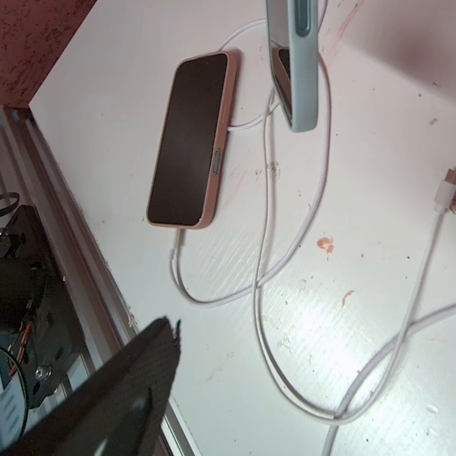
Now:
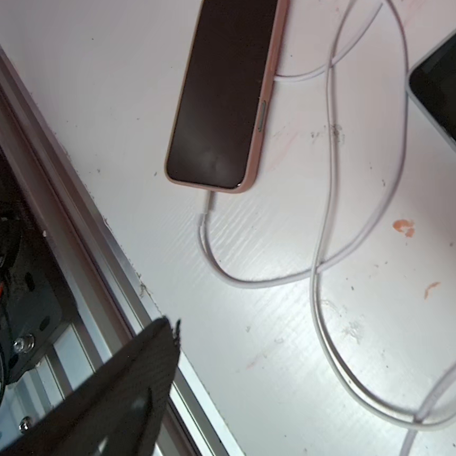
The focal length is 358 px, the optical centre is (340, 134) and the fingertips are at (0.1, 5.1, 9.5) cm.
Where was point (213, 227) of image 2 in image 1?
[183, 260]
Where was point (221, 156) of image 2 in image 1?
[186, 198]
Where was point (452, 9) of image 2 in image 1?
[360, 52]
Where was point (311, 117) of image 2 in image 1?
[255, 158]
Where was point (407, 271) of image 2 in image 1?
[328, 283]
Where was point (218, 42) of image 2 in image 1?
[185, 104]
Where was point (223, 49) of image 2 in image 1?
[188, 109]
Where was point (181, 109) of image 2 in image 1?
[159, 162]
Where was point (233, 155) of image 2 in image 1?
[194, 196]
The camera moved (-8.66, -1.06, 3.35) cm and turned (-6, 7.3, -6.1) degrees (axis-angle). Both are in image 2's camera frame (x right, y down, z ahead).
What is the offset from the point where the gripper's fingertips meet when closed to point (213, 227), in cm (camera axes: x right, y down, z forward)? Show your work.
In image 1: (183, 260)
Lens distortion: small
With the camera's turn undone = (183, 260) rotated by (6, -7.3, 6.1) degrees = (119, 206)
Disparity in x = 119 - 213 = -94 px
Pixels from centre = 119 - 340 = -221 px
Depth = (focal length · move right - pixels from centre · move ahead) / disparity = (358 · (-8.66) - (-221) · 3.35) / (-94) = (-3100.28 - (-740.35)) / (-94) = -2359.93 / (-94) = 25.1 cm
Right of the camera ≈ -9.0 cm
Down from the camera ≈ 6.1 cm
Offset = (right, down, depth) - fingertips = (-9.0, 6.1, 25.1) - (0.1, 5.1, 9.5) = (-9.1, 1.0, 15.6) cm
Between the fingers? no
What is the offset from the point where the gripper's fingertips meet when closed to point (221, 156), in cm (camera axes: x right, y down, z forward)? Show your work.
In image 1: (186, 198)
Lens distortion: small
With the camera's turn undone = (186, 198) rotated by (6, -7.3, 6.1) degrees = (126, 143)
Disparity in x = 126 - 221 = -95 px
Pixels from centre = 126 - 340 = -214 px
Depth = (focal length · move right - pixels from centre · move ahead) / disparity = (358 · (-8.66) - (-214) · 3.35) / (-95) = (-3100.28 - (-716.9)) / (-95) = -2383.38 / (-95) = 25.1 cm
Right of the camera = (x - centre x) · depth / focal length = (221 - 340) · 25.1 / 358 = -8.3 cm
Down from the camera = (y - centre y) · depth / focal length = (156 - 134) · 25.1 / 358 = 1.5 cm
Offset = (right, down, depth) - fingertips = (-8.3, 1.5, 25.1) - (0.1, 5.1, 9.5) = (-8.4, -3.6, 15.6) cm
Between the fingers? no
